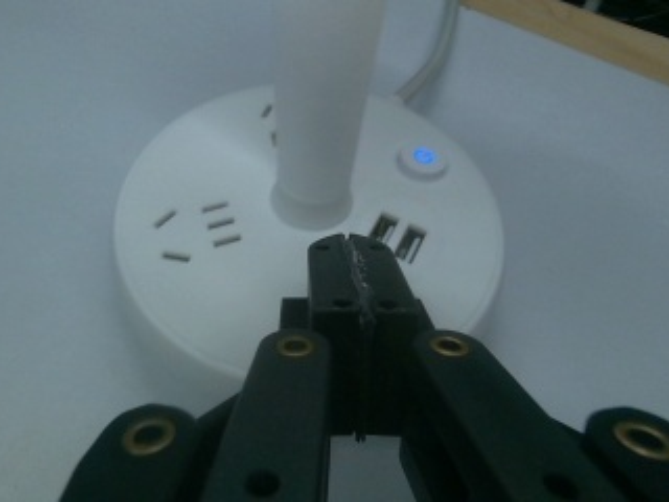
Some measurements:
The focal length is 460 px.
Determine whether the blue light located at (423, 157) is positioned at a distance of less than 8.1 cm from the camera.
no
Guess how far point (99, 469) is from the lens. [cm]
4.8 cm
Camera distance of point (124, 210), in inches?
5.0 in
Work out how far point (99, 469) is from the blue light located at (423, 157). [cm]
12.5 cm
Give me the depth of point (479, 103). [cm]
22.1 cm
